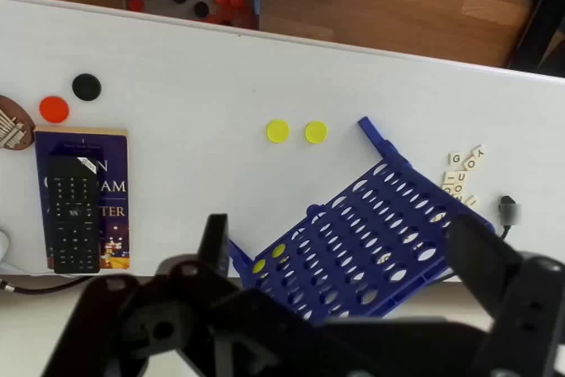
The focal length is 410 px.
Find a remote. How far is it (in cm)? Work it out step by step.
Location: (73, 219)
Endpoints: (48, 215), (98, 213)
Apparent span = sqrt((98 - 48)**2 + (215 - 213)**2) = 50 px
Actual span ~ 6.3 cm
Distance from the camera = focal length * actual span / apparent span = 410 * 6.3 / 50 = 51.7 cm
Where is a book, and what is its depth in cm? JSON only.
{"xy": [114, 226], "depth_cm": 56.9}
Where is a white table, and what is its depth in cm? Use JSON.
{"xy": [194, 142], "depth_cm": 55.0}
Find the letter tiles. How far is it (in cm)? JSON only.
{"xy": [456, 158], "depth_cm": 61.7}
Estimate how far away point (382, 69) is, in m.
0.551
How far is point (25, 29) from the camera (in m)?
0.470
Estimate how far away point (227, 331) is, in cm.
9.1
